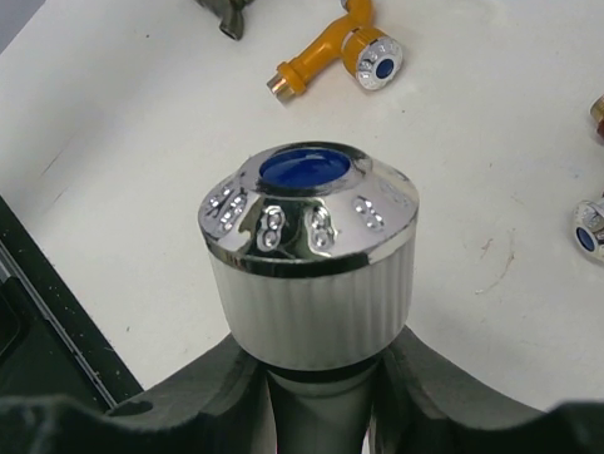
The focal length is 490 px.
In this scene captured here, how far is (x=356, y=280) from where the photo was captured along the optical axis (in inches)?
3.02

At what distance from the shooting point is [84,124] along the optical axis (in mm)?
499

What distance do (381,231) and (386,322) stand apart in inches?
0.74

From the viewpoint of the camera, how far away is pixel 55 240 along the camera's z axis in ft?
1.502

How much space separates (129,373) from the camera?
1.231 feet

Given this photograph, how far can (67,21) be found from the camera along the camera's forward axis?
1.891ft

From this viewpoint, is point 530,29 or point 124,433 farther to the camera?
point 530,29

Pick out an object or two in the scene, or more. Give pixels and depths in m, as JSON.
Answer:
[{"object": "white faucet", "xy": [308, 262], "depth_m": 0.073}, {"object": "black rail", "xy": [28, 265], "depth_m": 0.468}]

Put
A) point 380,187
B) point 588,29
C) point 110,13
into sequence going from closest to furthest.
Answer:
point 380,187 → point 588,29 → point 110,13

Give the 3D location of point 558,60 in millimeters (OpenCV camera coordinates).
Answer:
(173, -112, 325)

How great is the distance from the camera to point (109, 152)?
47.0 cm

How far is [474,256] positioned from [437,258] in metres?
0.023

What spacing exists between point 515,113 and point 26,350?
0.429m

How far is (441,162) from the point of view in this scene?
0.333 m

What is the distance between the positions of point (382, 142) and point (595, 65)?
0.147 meters

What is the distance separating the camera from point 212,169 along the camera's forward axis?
41.2 centimetres

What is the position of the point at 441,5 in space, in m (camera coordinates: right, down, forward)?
(0.108, -0.169, 0.379)

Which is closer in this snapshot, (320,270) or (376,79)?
(320,270)
